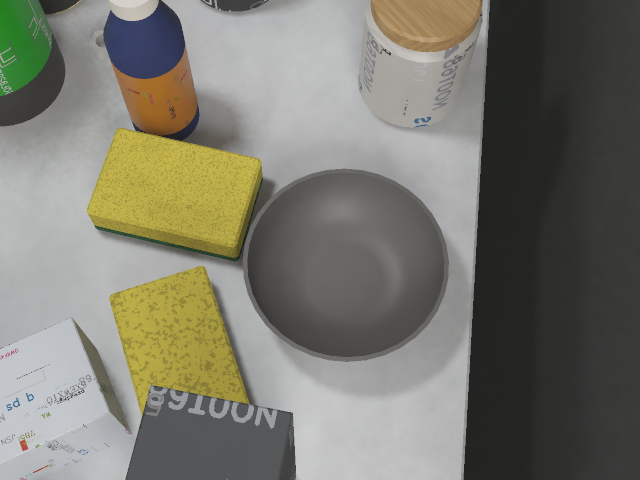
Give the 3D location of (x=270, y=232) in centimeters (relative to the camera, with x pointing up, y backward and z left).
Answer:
(0.5, -62.4, 3.4)

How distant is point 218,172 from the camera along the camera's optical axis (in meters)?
0.63

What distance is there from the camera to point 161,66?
0.58 meters

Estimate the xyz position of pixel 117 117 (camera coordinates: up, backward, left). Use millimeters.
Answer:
(91, -680, 150)

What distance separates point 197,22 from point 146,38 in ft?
0.52

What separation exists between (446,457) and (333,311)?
121 mm

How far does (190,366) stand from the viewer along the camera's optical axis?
585 millimetres

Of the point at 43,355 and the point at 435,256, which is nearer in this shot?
the point at 43,355

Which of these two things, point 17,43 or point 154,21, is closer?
point 154,21

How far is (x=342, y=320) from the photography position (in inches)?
24.38

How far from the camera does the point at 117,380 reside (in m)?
0.60

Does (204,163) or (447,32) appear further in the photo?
(204,163)

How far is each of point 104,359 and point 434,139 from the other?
0.28 meters

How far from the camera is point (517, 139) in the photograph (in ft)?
3.09

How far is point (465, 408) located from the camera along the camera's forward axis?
603 mm

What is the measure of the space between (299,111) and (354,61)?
0.200ft

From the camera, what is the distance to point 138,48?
56.5 centimetres
